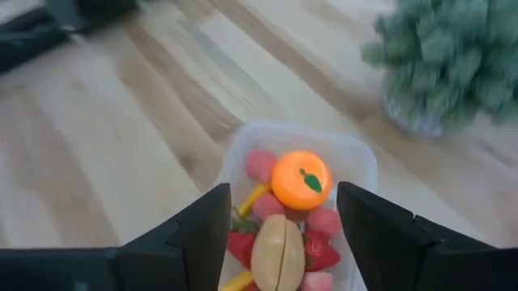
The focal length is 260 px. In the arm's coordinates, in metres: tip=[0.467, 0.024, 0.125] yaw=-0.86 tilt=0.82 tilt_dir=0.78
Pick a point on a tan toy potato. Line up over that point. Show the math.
Tan toy potato: at (278, 250)
Spot straight below the gripper: (283, 229)
Error right in the picture ≈ -0.005 m
Error up in the picture ≈ -0.015 m
Picture right, in the arm's axes = (cos(yaw), sin(yaw)) = (cos(-0.86), sin(-0.86)) = (0.652, -0.758)
Picture up, in the arm's axes = (-sin(yaw), cos(yaw)) = (0.758, 0.652)
Move = error right × picture right + error up × picture up = -0.005 × (0.652, -0.758) + (-0.015) × (0.758, 0.652) = (-0.015, -0.006) m
Goal = tip + move = (0.467, 0.024) + (-0.015, -0.006) = (0.452, 0.018) m
Distance to move = √((-0.015)² + (-0.006)²) = 0.016 m
Lined up already (within 0.02 m)? 0.016 < 0.02, so yes
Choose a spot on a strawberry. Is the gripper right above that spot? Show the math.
Strawberry: at (322, 257)
Spot straight below the gripper: (283, 229)
Error right in the picture ≈ 0.029 m
Error up in the picture ≈ -0.018 m
Picture right, in the arm's axes = (cos(yaw), sin(yaw)) = (cos(-0.86), sin(-0.86)) = (0.652, -0.758)
Picture up, in the arm's axes = (-sin(yaw), cos(yaw)) = (0.758, 0.652)
Move = error right × picture right + error up × picture up = 0.029 × (0.652, -0.758) + (-0.018) × (0.758, 0.652) = (0.005, -0.034) m
Goal = tip + move = (0.467, 0.024) + (0.005, -0.034) = (0.472, -0.010) m
Distance to move = √(0.005² + (-0.034)²) = 0.034 m
Lined up (within 0.02 m)? 0.034 ≥ 0.02, so no
